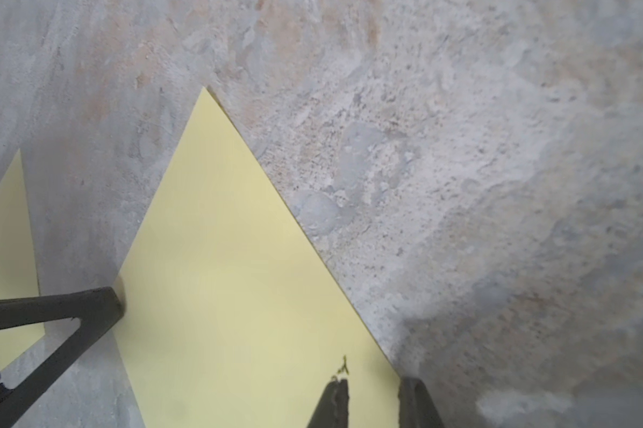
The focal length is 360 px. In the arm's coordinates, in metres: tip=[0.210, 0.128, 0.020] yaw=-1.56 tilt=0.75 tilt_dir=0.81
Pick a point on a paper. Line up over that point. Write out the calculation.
Paper: at (240, 327)
Where the gripper would land: (398, 377)
Offset right in the picture ≈ -0.072 m
Offset up in the picture ≈ 0.001 m
Picture right, in the arm's axes = (cos(yaw), sin(yaw)) = (cos(-1.56), sin(-1.56)) = (0.011, -1.000)
Picture up, in the arm's axes = (-sin(yaw), cos(yaw)) = (1.000, 0.011)
Move = offset right · picture right + offset up · picture up = -0.072 · (0.011, -1.000) + 0.001 · (1.000, 0.011) = (0.000, 0.072) m
New position = tip + move = (0.210, 0.128) + (0.000, 0.072) = (0.210, 0.200) m
Distance to move = √(0.000² + 0.072²) = 0.072 m
Lined up before the move (within 0.02 m)? 0.072 ≥ 0.02, so no
